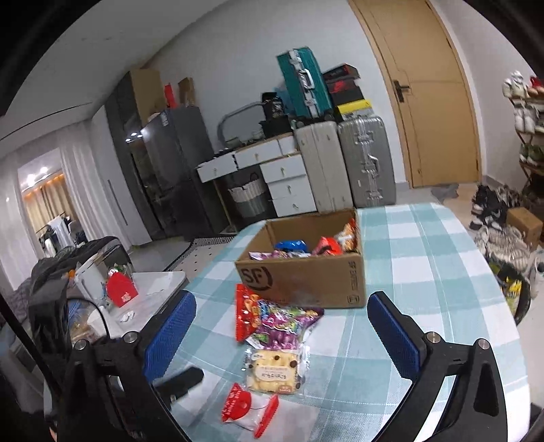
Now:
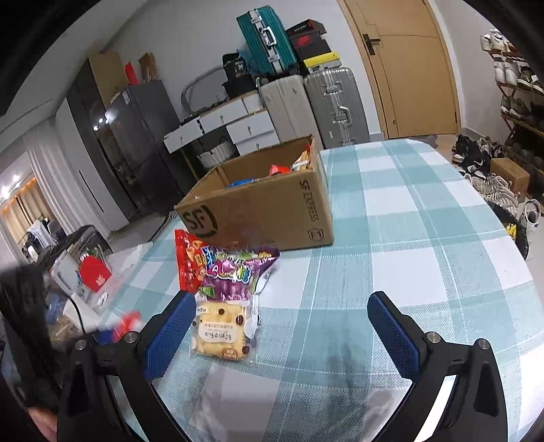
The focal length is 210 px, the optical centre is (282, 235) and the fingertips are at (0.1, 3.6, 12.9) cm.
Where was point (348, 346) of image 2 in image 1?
[372, 385]
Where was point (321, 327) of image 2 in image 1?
[353, 370]
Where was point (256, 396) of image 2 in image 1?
[302, 419]
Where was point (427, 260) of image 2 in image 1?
[435, 324]
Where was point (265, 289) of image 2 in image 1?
[309, 339]
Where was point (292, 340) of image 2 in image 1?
[330, 379]
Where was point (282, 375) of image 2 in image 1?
[322, 404]
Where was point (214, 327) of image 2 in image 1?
[270, 369]
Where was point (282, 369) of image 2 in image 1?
[322, 400]
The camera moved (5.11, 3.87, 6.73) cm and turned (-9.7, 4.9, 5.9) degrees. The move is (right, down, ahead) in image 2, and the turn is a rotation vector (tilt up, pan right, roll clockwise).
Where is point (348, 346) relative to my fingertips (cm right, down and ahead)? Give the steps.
Same point in image 1: (372, 385)
Lens distortion: too large to triangulate
Estimated depth ≈ 16.7 cm
Right of the camera ≈ 6.1 cm
Down from the camera ≈ 10.2 cm
Offset = (right, down, depth) − fingertips = (6.1, 10.2, 16.7) − (0.1, 3.6, 12.9) = (6.0, 6.6, 3.8) cm
Between the fingers? no
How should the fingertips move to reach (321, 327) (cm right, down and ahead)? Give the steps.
Same point in image 1: (353, 370)
Lens distortion: too large to triangulate
Estimated depth ≈ 19.3 cm
Right of the camera ≈ 3.9 cm
Down from the camera ≈ 9.2 cm
Offset = (right, down, depth) − fingertips = (3.9, 9.2, 19.3) − (0.1, 3.6, 12.9) = (3.8, 5.6, 6.4) cm
Between the fingers? no
